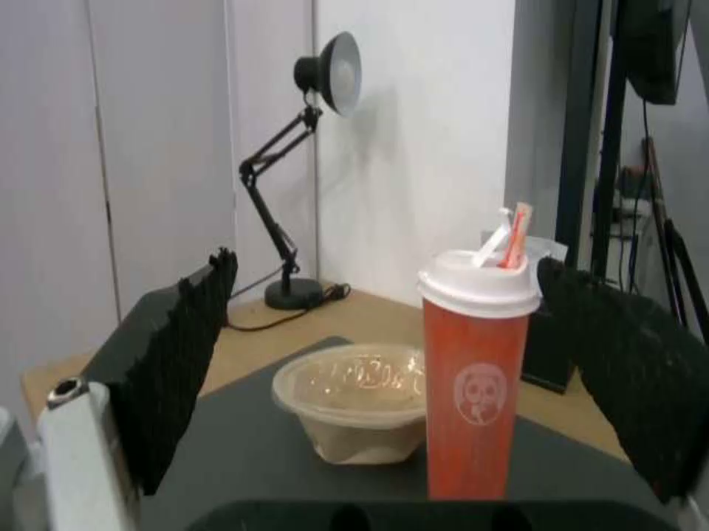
- I want the depth gap: how far behind pixel 364,405 is pixel 42,35? No need to be exact.
- Approx. 40 centimeters.
- please estimate depth for pixel 622,352
No need to be exact.
- Approx. 9 centimeters.
- Measure pixel 692,212 to pixel 622,352, straight line. No need to be exact.
- Approx. 268 centimeters.
- Need depth of pixel 692,212 from the camera. No need to be exact.
- Approx. 201 centimeters.
